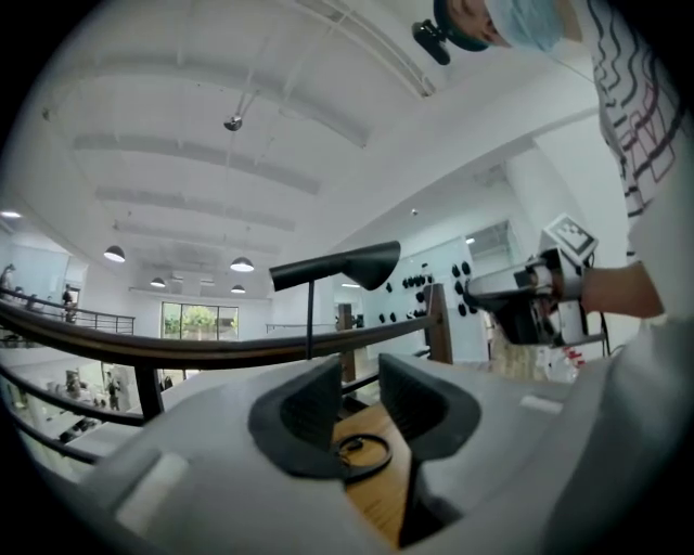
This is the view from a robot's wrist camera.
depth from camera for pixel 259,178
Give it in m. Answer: 2.915 m
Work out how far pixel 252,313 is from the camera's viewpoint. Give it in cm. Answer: 638.5 cm
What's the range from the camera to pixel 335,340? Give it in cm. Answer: 61.8 cm
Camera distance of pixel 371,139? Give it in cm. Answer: 232.6 cm
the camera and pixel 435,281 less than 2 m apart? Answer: no
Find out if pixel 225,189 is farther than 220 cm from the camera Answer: yes
